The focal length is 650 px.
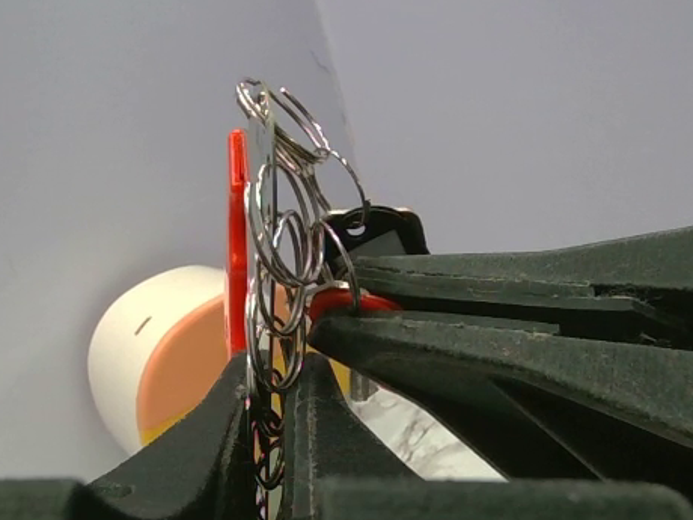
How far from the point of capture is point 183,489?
0.233 feet

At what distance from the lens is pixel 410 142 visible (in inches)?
36.89

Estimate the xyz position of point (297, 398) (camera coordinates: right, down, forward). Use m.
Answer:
(-0.008, 0.024, 0.110)

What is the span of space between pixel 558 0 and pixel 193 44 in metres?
0.412

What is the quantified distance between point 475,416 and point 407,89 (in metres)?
0.821

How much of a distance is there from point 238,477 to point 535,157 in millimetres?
796

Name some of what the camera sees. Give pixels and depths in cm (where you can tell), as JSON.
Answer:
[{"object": "keyring", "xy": [280, 255]}, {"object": "red-headed key", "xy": [350, 302], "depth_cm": 12.6}]

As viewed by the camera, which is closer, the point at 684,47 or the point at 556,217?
the point at 684,47

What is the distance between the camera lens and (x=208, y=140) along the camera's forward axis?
0.797m

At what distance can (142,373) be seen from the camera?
563 millimetres

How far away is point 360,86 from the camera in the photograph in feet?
3.129

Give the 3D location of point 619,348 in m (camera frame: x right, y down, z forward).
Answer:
(0.041, 0.014, 0.100)

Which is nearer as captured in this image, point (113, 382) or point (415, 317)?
point (415, 317)

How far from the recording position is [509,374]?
10.7 cm

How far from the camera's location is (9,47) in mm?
614

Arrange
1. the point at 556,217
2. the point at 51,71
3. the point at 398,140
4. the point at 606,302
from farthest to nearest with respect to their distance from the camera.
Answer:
the point at 398,140 → the point at 556,217 → the point at 51,71 → the point at 606,302

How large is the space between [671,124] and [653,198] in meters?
0.085

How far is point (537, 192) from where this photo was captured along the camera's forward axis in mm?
843
